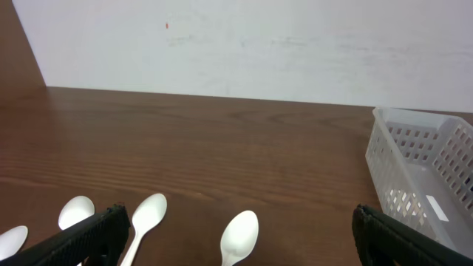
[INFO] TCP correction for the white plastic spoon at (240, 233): Right 0.3 centimeters; down 14.6 centimeters
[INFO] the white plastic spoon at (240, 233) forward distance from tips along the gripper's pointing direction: 12.1 centimeters
